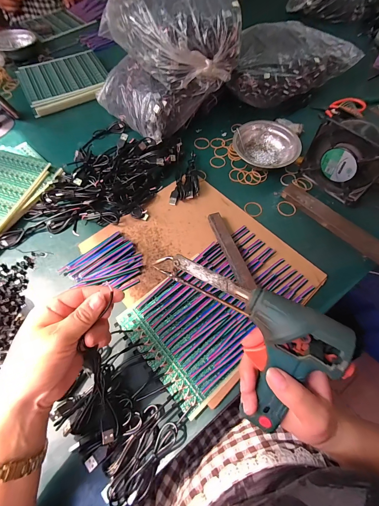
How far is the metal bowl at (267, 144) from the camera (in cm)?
50.6
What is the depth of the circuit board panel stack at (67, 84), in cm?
61.9
